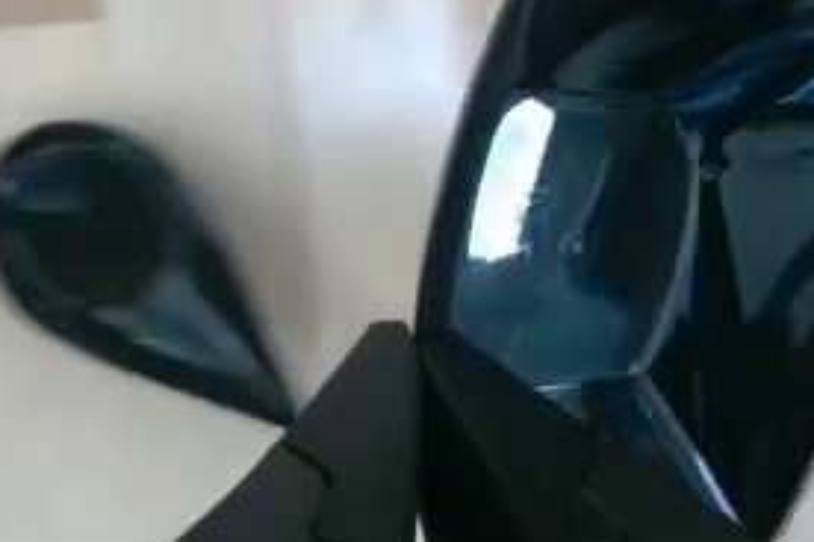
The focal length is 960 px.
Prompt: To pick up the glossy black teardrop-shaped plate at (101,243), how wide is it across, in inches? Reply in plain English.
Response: For the glossy black teardrop-shaped plate at (101,243), the width is 1.6 inches.

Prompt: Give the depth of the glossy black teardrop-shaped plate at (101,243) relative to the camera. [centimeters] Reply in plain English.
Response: Measured from the camera, the glossy black teardrop-shaped plate at (101,243) is 22.7 centimeters away.

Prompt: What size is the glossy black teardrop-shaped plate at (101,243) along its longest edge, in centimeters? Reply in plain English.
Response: Judging from the image, the glossy black teardrop-shaped plate at (101,243) is about 7.6 centimeters long.

